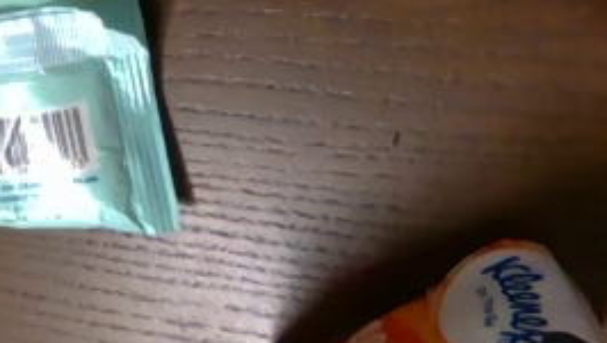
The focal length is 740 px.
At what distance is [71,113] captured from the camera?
0.516ft

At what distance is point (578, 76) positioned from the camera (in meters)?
0.16

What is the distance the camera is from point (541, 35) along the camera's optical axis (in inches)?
6.14

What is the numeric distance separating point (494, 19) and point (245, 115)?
0.179 ft

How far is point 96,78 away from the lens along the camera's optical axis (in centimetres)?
15.7

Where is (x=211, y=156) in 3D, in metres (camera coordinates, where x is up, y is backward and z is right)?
(0.003, -0.173, -0.022)

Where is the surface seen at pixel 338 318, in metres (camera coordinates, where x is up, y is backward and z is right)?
(-0.035, -0.182, 0.007)

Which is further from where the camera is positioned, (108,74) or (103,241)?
(103,241)

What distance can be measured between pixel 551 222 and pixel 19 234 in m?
0.13

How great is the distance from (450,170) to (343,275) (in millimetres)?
35

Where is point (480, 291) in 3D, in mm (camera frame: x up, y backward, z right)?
(-23, -154, 33)

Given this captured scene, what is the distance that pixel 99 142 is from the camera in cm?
16.0

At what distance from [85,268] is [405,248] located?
3.12 inches

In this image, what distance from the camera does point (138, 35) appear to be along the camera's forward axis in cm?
15.3

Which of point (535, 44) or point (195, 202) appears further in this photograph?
point (195, 202)

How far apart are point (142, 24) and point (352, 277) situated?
2.97 inches

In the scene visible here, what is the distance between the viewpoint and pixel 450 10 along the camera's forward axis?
0.16m

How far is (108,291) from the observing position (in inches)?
7.41

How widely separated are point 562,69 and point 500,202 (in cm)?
3.0

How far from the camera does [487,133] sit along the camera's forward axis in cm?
16.3
